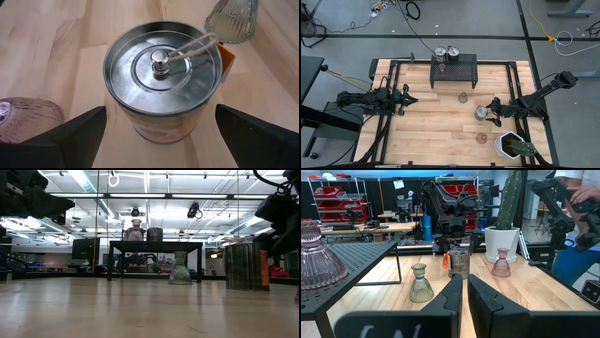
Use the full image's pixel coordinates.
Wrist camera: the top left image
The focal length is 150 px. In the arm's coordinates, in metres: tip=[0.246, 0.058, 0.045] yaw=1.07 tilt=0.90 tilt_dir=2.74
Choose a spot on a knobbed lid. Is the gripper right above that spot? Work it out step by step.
Knobbed lid: at (160, 59)
Spot straight below the gripper: (162, 110)
Gap right in the image ≈ 0.001 m
Gap up in the image ≈ 0.021 m
Image right, in the arm's axes = (cos(yaw), sin(yaw)) = (cos(1.07), sin(1.07)) = (0.480, 0.877)
Image up, in the arm's axes = (-sin(yaw), cos(yaw)) = (-0.877, 0.480)
Move = gap right × image right + gap up × image up = 0.001 × (0.480, 0.877) + 0.021 × (-0.877, 0.480) = (-0.018, 0.011) m
Target = tip + move = (0.246, 0.058) + (-0.018, 0.011) = (0.228, 0.069) m
Length of the move = √((-0.018)² + 0.011²) = 0.021 m
Lined up (within 0.02 m)? 0.021 ≥ 0.02, so no
